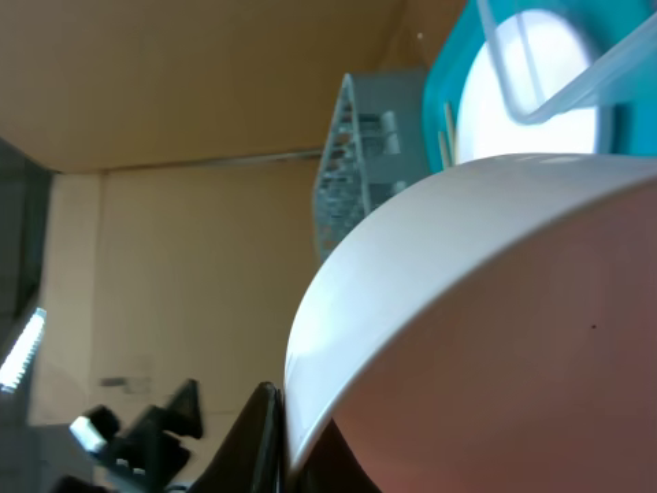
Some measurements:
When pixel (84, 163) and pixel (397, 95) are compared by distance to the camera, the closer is pixel (397, 95).
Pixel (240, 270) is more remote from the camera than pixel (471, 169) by 1048 mm.
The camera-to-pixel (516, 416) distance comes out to 143 mm.
